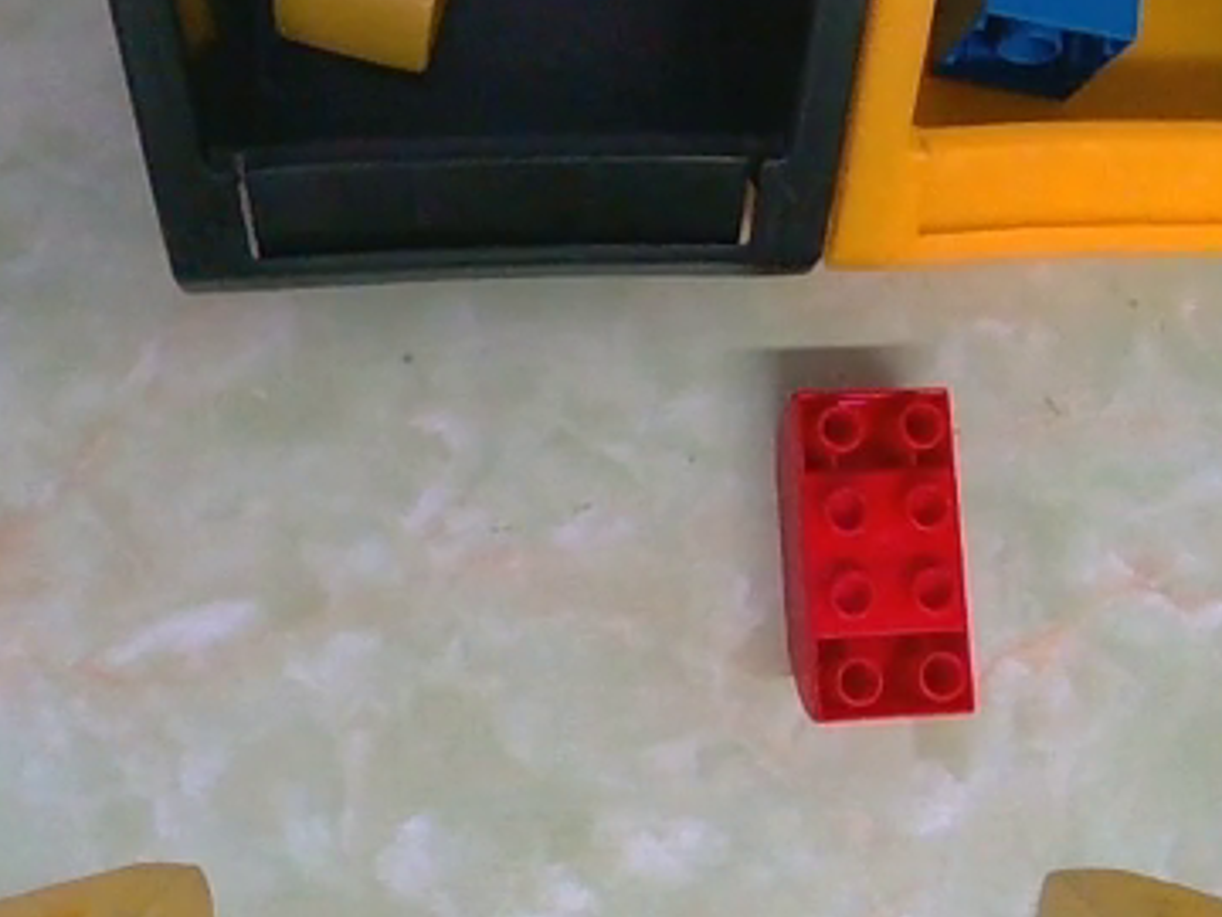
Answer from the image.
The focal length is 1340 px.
**Could you tell me the width of the red Lego brick at (874, 585)?**
3.4 cm

**Guess how far the red Lego brick at (874, 585) is from the lens.**
25.3 cm

**At what distance from the camera does the black bin appear?**
28.3 cm

**How long is it, the red Lego brick at (874, 585)?**
6.2 cm

